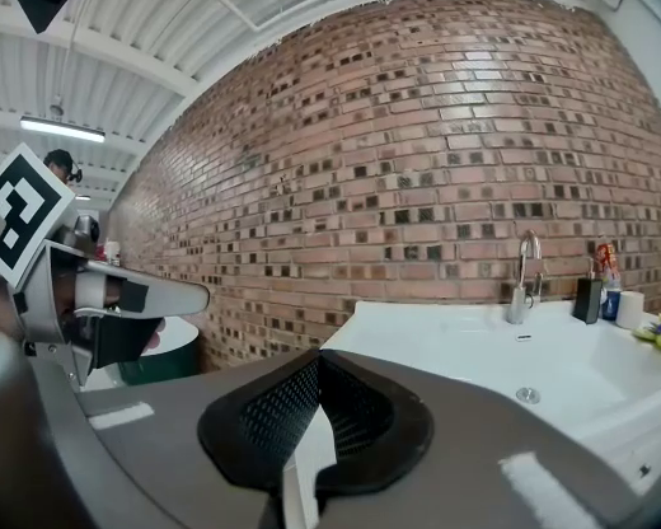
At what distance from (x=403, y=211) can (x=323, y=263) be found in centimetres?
34.5

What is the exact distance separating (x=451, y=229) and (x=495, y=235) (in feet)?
0.466

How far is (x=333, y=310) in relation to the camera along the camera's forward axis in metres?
0.724

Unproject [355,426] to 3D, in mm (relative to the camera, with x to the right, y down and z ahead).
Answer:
(12, 73, 72)

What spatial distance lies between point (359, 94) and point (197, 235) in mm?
1214

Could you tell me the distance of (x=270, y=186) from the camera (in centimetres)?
82.3

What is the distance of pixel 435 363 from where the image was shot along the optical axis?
14.29 inches

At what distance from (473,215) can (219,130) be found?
4.912ft

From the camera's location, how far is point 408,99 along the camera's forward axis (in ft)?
1.832

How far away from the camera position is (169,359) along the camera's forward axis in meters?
0.823

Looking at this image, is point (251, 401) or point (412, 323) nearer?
point (251, 401)

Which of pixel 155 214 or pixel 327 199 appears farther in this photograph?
pixel 155 214

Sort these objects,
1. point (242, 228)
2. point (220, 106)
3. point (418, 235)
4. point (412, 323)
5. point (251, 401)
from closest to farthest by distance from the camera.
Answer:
point (251, 401)
point (412, 323)
point (418, 235)
point (242, 228)
point (220, 106)

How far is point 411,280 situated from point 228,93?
1.682 m

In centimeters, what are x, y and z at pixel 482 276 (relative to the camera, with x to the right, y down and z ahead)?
(47.6, 4.2, 51.8)

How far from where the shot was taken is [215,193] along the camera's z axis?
3.280 feet

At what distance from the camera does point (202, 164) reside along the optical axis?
3.513 feet

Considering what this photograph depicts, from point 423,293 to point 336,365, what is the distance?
59.3 cm

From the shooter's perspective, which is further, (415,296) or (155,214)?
(155,214)

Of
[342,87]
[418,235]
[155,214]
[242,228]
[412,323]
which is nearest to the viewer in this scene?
[412,323]

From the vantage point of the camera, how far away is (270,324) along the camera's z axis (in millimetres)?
856

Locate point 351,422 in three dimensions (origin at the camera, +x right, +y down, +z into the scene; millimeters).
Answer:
(10, 73, 74)

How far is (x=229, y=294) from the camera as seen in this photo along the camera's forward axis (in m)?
0.964
